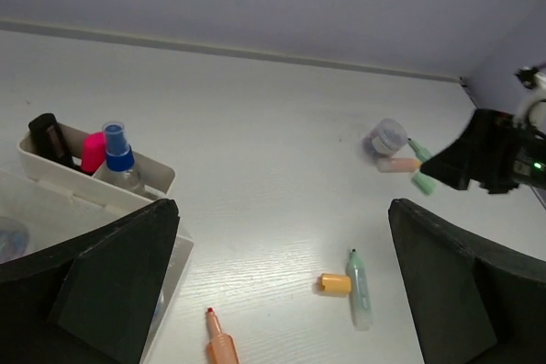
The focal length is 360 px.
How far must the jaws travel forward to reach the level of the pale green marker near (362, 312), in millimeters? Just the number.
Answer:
61
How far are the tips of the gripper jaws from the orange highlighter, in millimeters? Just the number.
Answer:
289
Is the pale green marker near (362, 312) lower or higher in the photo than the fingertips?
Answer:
lower
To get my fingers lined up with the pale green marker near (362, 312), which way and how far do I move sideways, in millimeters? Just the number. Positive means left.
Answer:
-90
